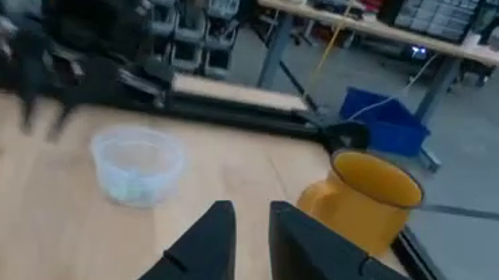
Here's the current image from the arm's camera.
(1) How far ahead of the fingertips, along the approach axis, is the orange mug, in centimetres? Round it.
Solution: approx. 31 cm
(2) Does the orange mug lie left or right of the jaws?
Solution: right
